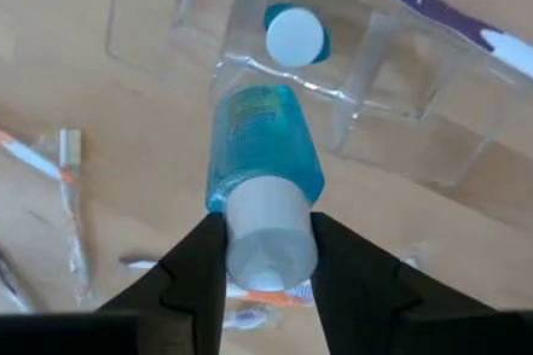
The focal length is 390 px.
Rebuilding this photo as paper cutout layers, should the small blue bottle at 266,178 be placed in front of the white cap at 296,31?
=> Yes.
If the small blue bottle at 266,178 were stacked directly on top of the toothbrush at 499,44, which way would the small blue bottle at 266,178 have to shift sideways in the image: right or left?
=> Right.
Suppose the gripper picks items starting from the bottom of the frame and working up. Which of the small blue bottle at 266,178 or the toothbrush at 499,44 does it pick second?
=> The toothbrush.
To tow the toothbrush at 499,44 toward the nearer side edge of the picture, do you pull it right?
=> Yes.
